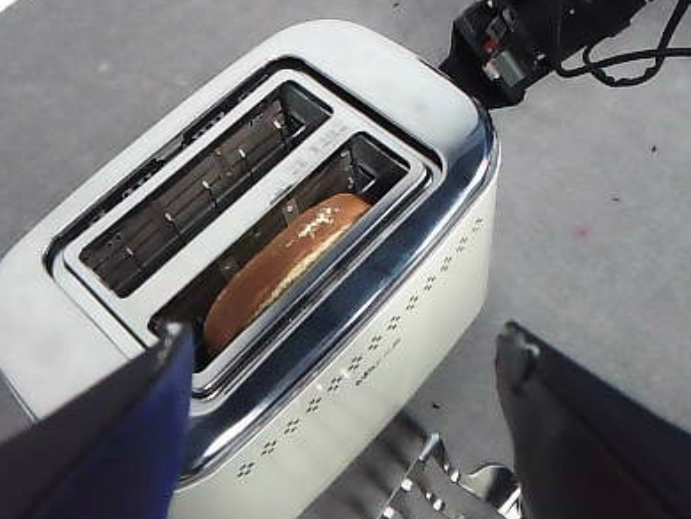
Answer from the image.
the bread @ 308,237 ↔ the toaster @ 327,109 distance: 7.9 centimetres.
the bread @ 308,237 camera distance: 37.0 centimetres.
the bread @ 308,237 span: 9.5 centimetres.
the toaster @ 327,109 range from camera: 41.6 centimetres.
